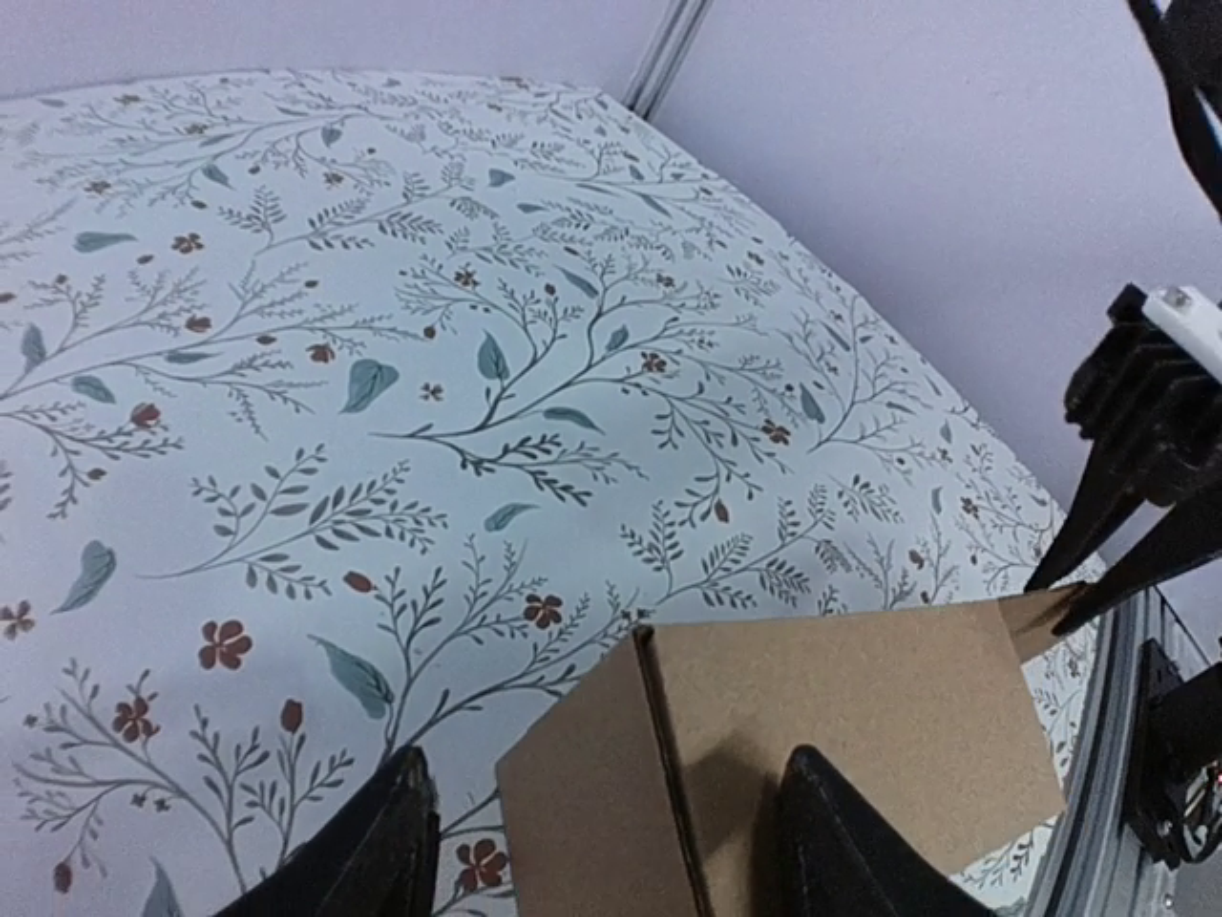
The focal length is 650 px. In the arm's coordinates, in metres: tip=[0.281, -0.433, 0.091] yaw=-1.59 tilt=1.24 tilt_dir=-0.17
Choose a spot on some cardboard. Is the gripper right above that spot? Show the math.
Cardboard: pixel (638, 788)
Where the gripper would land: (473, 855)
Offset right in the image ≈ 0.006 m
Offset up in the image ≈ 0.000 m
Image right, in the arm's axes = (cos(yaw), sin(yaw)) = (cos(-1.59), sin(-1.59)) = (-0.019, -1.000)
Image up, in the arm's axes = (-sin(yaw), cos(yaw)) = (1.000, -0.019)
Move = offset right * image right + offset up * image up = 0.006 * (-0.019, -1.000) + 0.000 * (1.000, -0.019) = (0.000, -0.006) m
Target = tip + move = (0.281, -0.433) + (0.000, -0.006) = (0.281, -0.439) m
Length of the move = sqrt(0.000^2 + (-0.006)^2) = 0.006 m
Lined up (within 0.02 m)? 0.006 < 0.02, so yes
